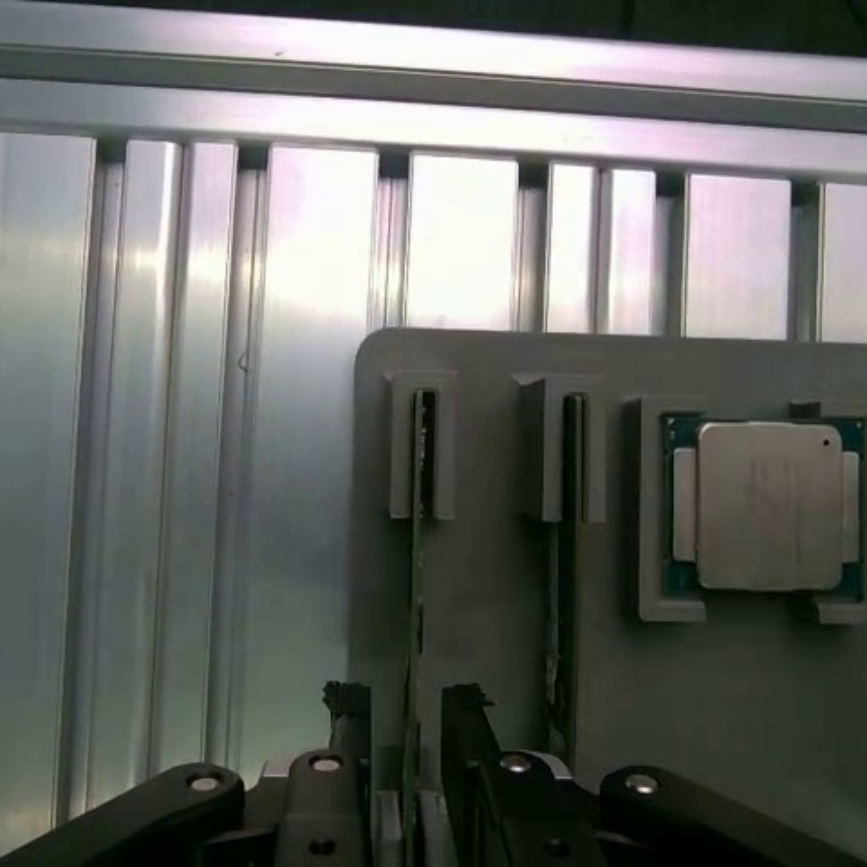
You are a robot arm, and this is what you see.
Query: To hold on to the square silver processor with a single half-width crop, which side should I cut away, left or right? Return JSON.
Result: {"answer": "left"}
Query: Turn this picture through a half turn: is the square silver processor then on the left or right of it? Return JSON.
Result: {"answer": "left"}
